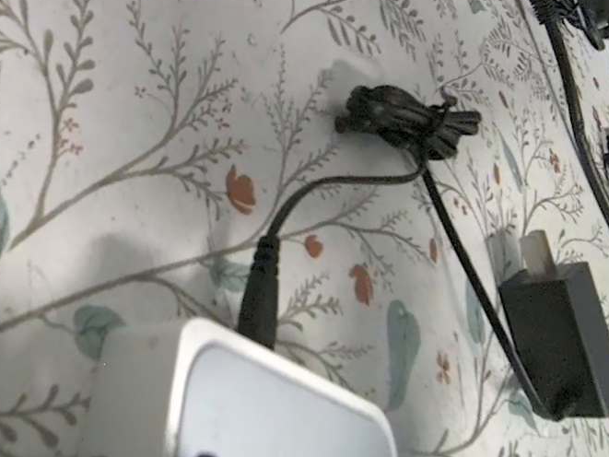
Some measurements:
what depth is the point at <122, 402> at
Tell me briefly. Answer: Depth: 10.5 centimeters.
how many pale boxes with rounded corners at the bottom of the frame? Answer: Just one
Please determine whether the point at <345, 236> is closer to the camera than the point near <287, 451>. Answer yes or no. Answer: no
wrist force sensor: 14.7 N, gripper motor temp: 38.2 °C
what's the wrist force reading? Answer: The wrist force sensor reads 14.7 N.
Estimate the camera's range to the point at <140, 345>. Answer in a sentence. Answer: That's 10.7 centimeters.
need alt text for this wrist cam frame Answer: A pale rounded box and a dark power adapter with a bundled cord lie on a leafy, floral-patterned surface.
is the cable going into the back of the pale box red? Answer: No, that cable is black.
